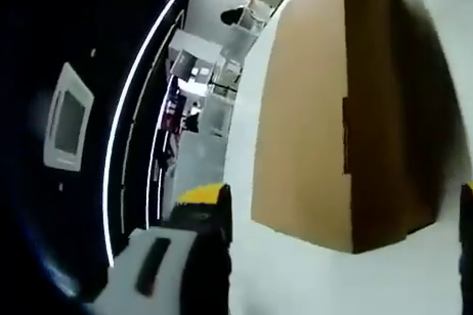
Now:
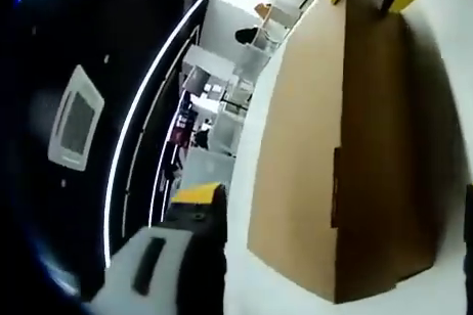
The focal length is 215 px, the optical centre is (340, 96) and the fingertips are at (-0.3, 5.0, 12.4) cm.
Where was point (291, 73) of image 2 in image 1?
[287, 41]
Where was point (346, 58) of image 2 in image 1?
[347, 25]
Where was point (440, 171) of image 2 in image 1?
[437, 136]
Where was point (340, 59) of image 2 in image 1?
[341, 26]
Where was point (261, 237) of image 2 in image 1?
[266, 207]
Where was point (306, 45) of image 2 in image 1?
[302, 14]
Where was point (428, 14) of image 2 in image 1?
out of view
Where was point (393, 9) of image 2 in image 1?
out of view
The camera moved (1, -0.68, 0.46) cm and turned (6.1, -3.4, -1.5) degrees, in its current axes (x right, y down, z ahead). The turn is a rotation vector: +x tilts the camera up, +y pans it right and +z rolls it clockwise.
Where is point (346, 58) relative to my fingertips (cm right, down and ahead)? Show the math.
Match in image 1: (347, 25)
Lens distortion: small
With the camera's turn undone = (347, 25) rotated by (-6.1, 3.4, 1.5) degrees = (361, 50)
Parallax in x = 361 − 346 = 15 px
Pixels from centre = 361 − 340 = 21 px
Depth = (focal length × move right − pixels from centre × move ahead) ÷ parallax = (215 × 1 − 21 × 0.46) ÷ 15 = (215 − 9.66) ÷ 15 = 205.34 ÷ 15 = 13.7 cm
Right of the camera = (x − centre x) × depth ÷ focal length = (346 − 340) × 13.7 ÷ 215 = 0.4 cm
Down from the camera = (y − centre y) × depth ÷ focal length = (58 − 96) × 13.7 ÷ 215 = -2.4 cm
From the fingertips = (right, down, depth) − fingertips = (0.4, -2.4, 13.7) − (-0.3, 5.0, 12.4) = (0.7, -7.4, 1.3) cm
Would the fingertips close on that exact spot? no
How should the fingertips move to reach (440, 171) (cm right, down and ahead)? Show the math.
Match in image 1: (437, 136)
Lens distortion: too large to triangulate
Depth by eye ≈ 14.3 cm
Right of the camera ≈ 7.6 cm
Down from the camera ≈ 5.6 cm
From the fingertips = (right, down, depth) − fingertips = (7.6, 5.6, 14.3) − (-0.3, 5.0, 12.4) = (7.9, 0.6, 1.9) cm
Would the fingertips close on that exact spot? no
